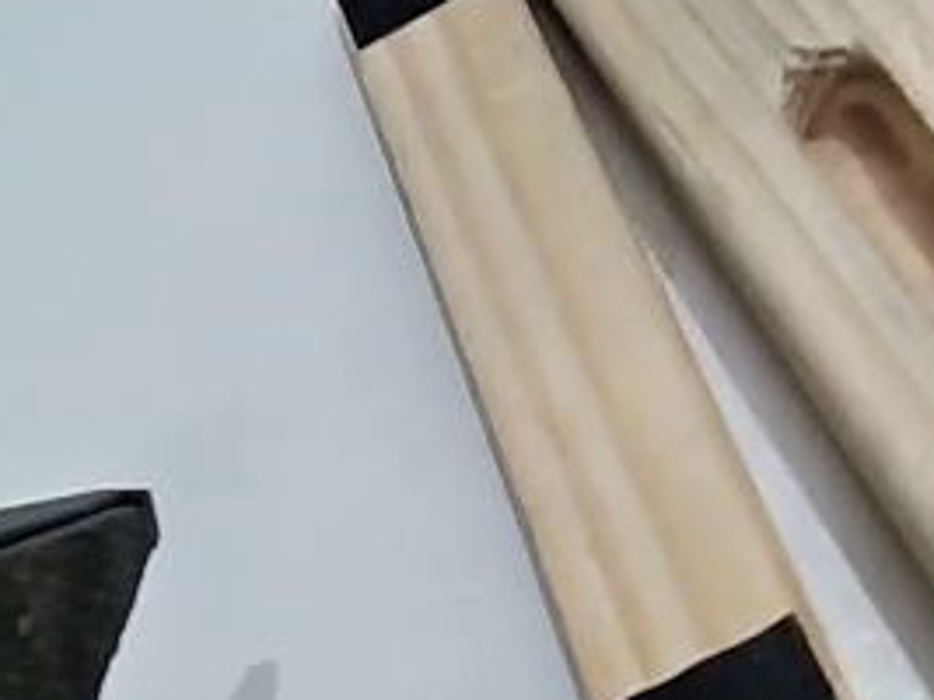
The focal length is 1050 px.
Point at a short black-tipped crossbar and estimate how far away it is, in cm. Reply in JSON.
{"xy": [589, 439], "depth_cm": 12.3}
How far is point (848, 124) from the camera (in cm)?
12.5
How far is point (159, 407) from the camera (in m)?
0.152
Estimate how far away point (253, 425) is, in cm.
14.7
